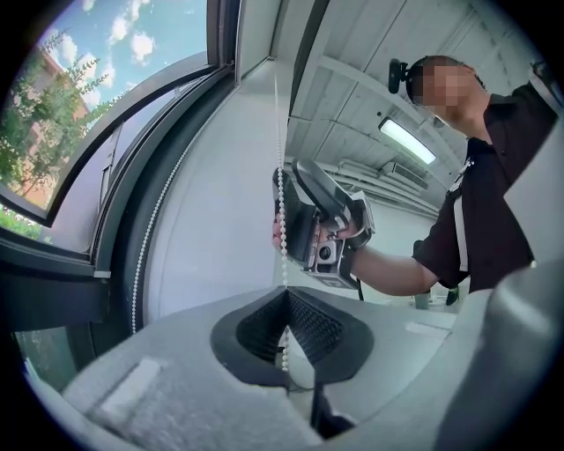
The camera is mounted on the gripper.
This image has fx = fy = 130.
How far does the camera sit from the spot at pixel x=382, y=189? The spot at pixel x=382, y=189 sits about 195.7 centimeters away.
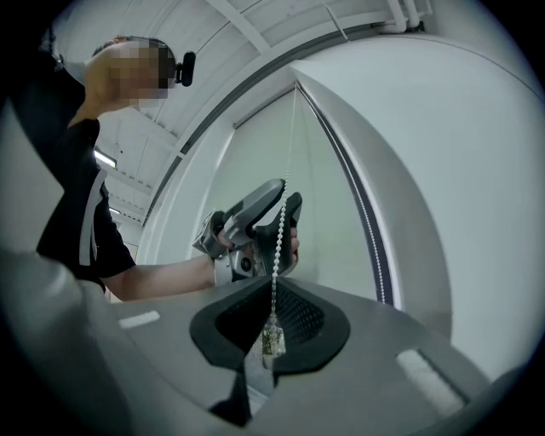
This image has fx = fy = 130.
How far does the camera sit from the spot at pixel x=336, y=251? The spot at pixel x=336, y=251 sits about 27.5 centimeters away.
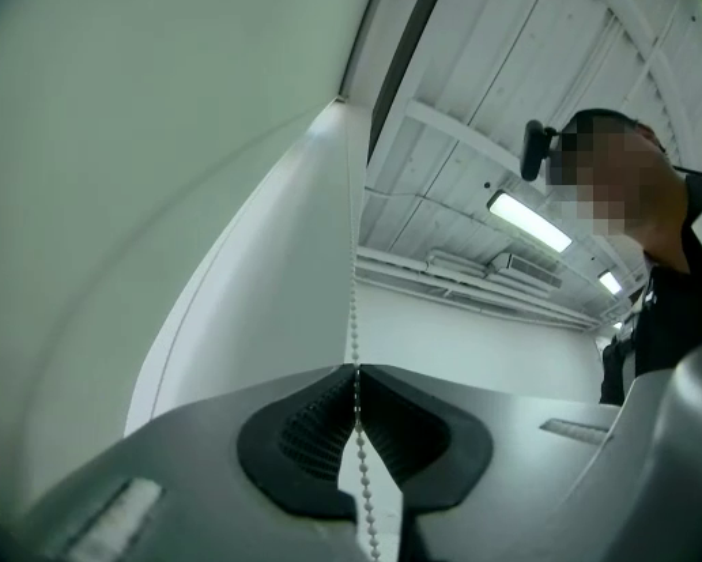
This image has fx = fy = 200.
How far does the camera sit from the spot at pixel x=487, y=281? The spot at pixel x=487, y=281 sits about 197.6 centimeters away.
